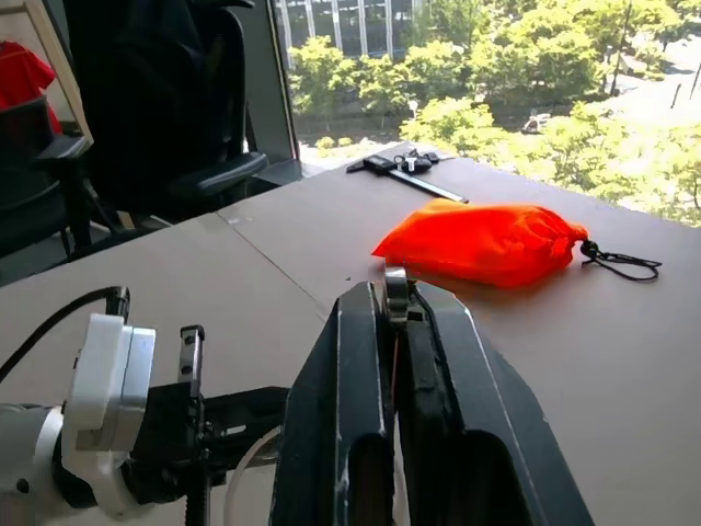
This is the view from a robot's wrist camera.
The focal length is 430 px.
<question>From where this photo was taken, how far away is pixel [195, 507]?
[A] 0.340 m [B] 0.210 m</question>
<answer>[B]</answer>
<question>distance camera pixel [356, 389]
[A] 0.042 m [B] 0.062 m [C] 0.093 m</question>
<answer>[B]</answer>
<question>Straight-line distance, pixel [356, 389] to pixel [690, 338]?
[A] 0.205 m [B] 0.437 m</question>
<answer>[B]</answer>
<question>Measure how far pixel [646, 311] and pixel [576, 318] are from each other.
[A] 0.016 m [B] 0.026 m [C] 0.042 m [D] 0.067 m</question>
<answer>[D]</answer>
<question>Between pixel [420, 238] and pixel [690, 338], which is at greater depth?
[A] pixel [690, 338] [B] pixel [420, 238]</question>
<answer>[B]</answer>
<question>Tell me the distance from the viewpoint to pixel [646, 311].
[A] 1.145 m [B] 1.913 m [C] 0.410 m [D] 0.685 m</question>
<answer>[C]</answer>
